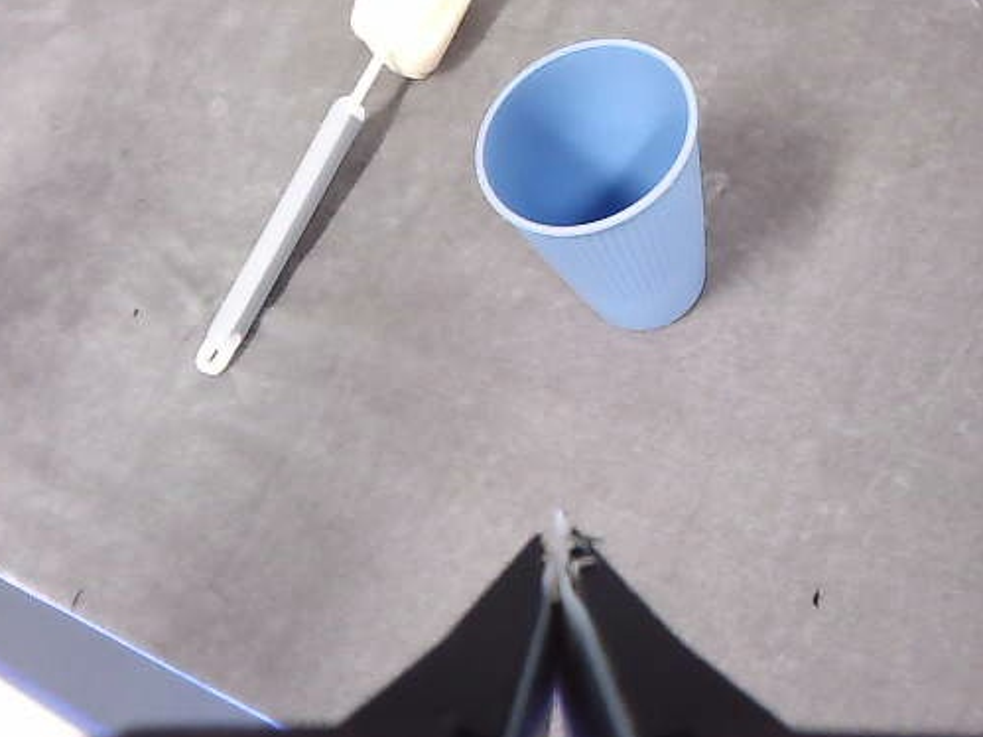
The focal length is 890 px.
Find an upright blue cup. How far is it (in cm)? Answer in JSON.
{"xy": [605, 182], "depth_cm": 39.4}
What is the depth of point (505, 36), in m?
0.495
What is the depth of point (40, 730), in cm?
41.5
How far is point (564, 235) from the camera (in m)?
0.306
